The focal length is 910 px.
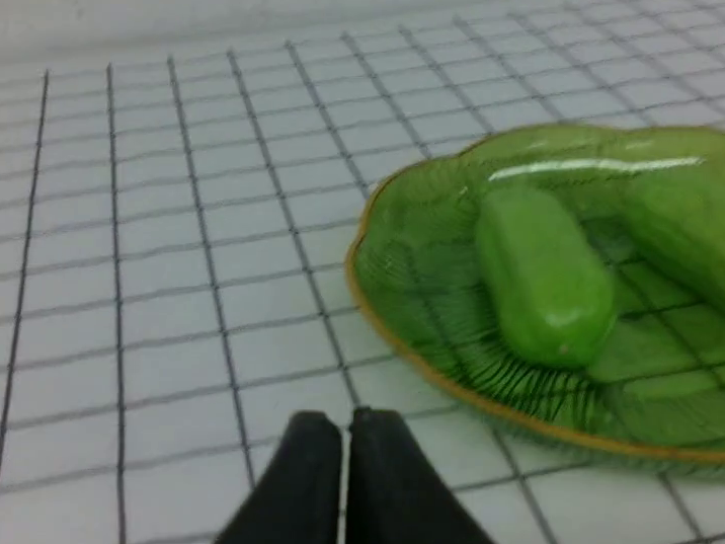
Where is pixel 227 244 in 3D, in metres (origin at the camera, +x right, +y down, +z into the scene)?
(-0.071, -0.014, 0.475)

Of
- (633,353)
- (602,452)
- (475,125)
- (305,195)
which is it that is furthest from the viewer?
(475,125)

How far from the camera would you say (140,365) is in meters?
0.398

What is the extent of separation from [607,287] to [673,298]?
2.63 inches

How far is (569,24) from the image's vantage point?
0.724m

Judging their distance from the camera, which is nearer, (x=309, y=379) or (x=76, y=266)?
(x=309, y=379)

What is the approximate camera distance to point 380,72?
0.655 meters

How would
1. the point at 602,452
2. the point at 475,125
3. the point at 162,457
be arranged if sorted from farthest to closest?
the point at 475,125
the point at 162,457
the point at 602,452

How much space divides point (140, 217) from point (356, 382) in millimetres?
182

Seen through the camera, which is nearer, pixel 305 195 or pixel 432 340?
pixel 432 340

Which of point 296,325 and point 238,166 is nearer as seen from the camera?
point 296,325

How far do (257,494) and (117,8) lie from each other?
674mm

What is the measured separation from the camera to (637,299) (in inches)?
16.73

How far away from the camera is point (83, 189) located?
1.729ft

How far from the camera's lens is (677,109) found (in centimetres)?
59.3

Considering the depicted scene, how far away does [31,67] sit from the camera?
68.0 centimetres

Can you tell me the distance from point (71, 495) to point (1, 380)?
0.082 m

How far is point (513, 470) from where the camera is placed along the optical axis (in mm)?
345

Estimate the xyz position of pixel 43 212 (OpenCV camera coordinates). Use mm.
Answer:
(-179, -34, 507)

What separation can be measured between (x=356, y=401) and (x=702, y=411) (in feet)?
0.444

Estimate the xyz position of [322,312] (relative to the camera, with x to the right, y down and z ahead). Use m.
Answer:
(-0.019, 0.019, 0.427)

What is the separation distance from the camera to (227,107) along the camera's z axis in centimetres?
61.3

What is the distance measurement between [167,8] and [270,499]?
0.678m
